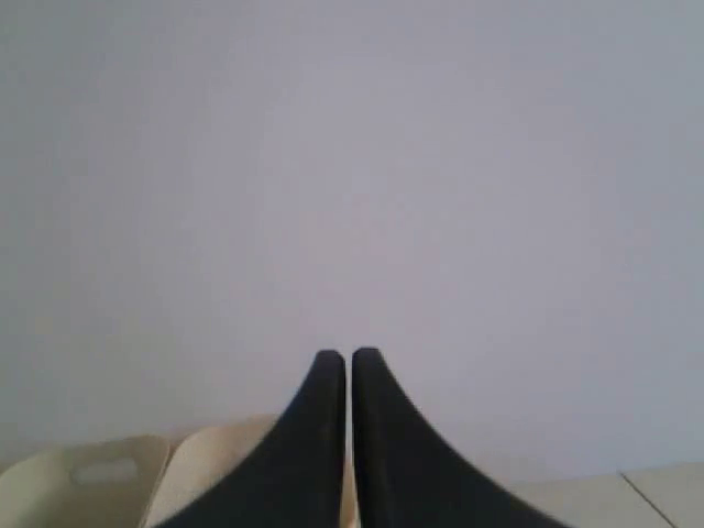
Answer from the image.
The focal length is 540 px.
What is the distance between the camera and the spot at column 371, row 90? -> about 54.2 cm
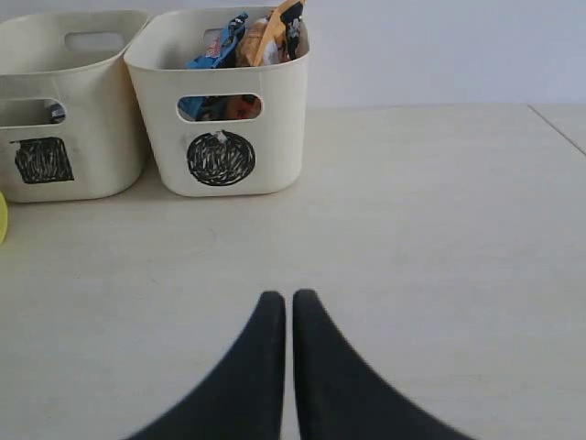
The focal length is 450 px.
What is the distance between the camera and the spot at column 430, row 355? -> about 31.3 cm
